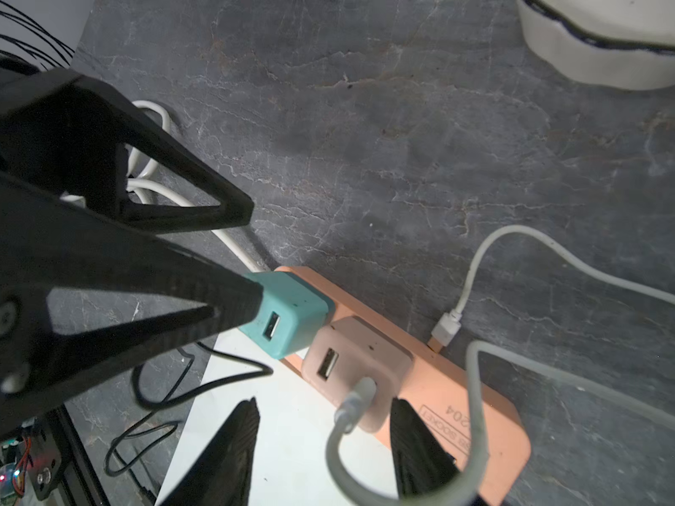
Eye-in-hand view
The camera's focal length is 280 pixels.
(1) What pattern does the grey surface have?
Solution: The grey surface has a marbled pattern with thin, pale, crack-like veins.
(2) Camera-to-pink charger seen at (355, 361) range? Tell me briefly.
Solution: Looks like 116 millimeters.
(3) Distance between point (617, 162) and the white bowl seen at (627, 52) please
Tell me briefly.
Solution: My estimate is 53 millimeters.
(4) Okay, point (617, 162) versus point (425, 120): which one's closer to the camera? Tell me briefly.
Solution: Point (617, 162) is nearer.
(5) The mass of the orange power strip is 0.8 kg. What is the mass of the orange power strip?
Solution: The orange power strip has a mass of 0.8 kg.
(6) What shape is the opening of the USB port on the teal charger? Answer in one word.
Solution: Rectangular
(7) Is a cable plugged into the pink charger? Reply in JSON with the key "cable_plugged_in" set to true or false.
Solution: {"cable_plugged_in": true}
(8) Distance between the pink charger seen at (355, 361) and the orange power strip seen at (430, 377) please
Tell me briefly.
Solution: Just about 54 millimeters.
